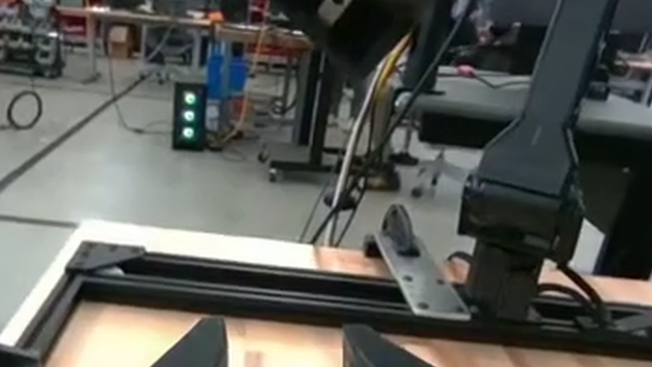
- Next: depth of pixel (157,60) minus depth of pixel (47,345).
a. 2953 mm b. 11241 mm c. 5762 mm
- c
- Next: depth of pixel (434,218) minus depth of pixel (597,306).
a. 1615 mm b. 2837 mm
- b
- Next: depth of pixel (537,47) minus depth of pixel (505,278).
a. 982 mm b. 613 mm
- b
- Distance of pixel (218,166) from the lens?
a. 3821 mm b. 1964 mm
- a
